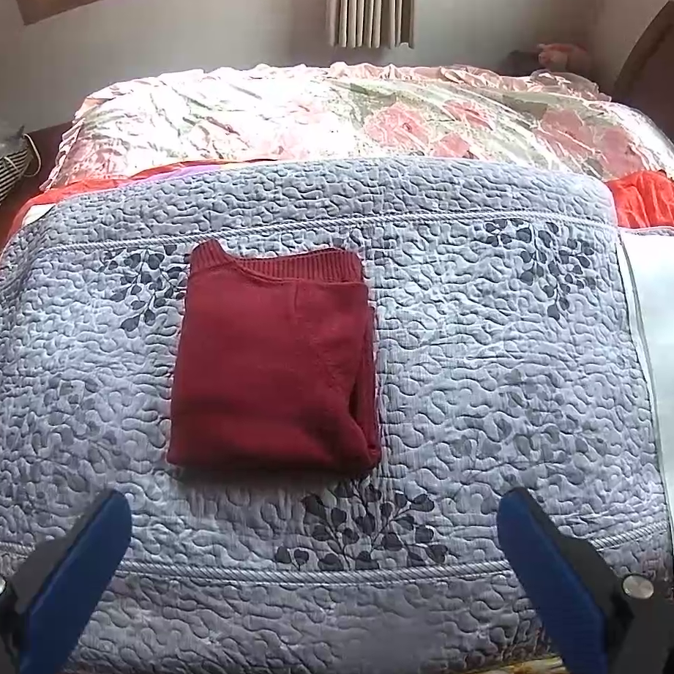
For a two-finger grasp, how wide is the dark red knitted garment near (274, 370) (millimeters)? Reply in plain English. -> Width-wise, the dark red knitted garment near (274, 370) comes in at 227 mm.
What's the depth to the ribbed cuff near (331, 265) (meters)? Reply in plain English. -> The camera sees the ribbed cuff near (331, 265) at a depth of 0.582 m.
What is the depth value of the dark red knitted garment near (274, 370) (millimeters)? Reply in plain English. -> The depth of the dark red knitted garment near (274, 370) is 491 mm.
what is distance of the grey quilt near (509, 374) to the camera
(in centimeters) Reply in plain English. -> Seen from the camera, the grey quilt near (509, 374) lies at a depth of 52.3 cm.
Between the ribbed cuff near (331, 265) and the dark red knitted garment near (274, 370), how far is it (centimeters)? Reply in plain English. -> Measured in 3D, the distance from the dark red knitted garment near (274, 370) to the ribbed cuff near (331, 265) is 17.9 cm.
